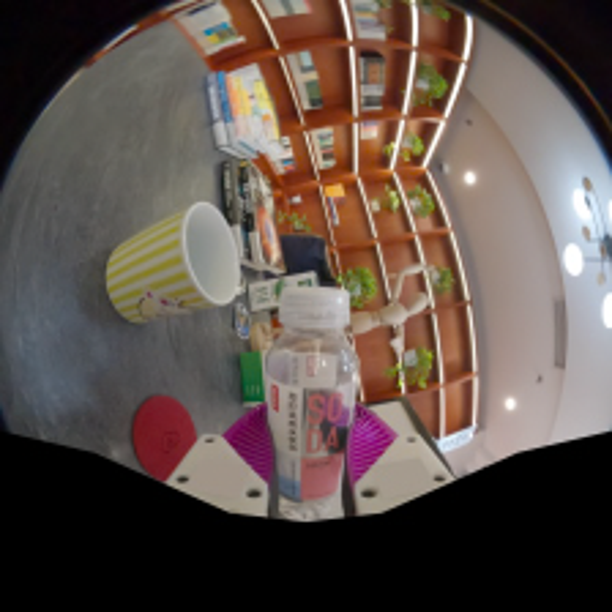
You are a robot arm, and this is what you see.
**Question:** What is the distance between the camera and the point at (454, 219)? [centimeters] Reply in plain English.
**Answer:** Its depth is about 199.6 cm.

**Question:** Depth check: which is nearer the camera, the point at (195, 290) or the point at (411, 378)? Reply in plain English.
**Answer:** It's the point at (195, 290).

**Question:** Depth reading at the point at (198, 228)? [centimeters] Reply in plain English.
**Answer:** Depth: 16.1 cm.

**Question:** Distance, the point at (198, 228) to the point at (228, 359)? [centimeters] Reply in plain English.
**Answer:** That's roughly 20.3 cm.

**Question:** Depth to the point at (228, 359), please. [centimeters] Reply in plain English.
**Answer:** I'd say 31.2 cm.

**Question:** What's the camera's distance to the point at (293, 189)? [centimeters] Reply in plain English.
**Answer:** 233.8 cm or so.

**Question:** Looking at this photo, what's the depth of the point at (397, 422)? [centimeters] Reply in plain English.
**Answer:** Its depth is about 95.4 cm.

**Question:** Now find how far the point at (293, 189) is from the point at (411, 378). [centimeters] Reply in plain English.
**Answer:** It's about 224.9 cm.

